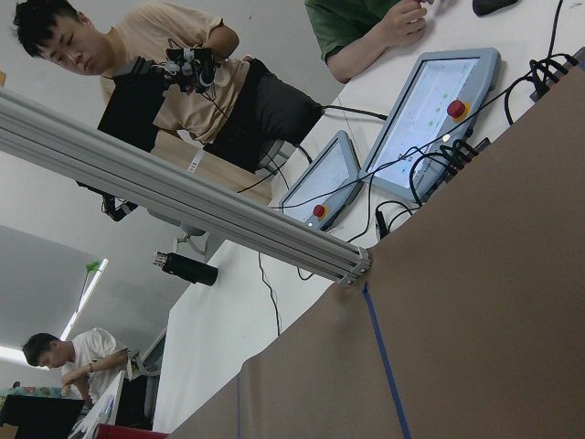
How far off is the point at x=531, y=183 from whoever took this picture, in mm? Around 484 mm
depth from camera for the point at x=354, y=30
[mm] Around 1192 mm
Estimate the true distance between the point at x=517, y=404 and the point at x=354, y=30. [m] Around 1.06 m
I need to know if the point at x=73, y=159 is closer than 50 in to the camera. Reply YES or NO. YES
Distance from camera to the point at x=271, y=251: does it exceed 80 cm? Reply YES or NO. NO
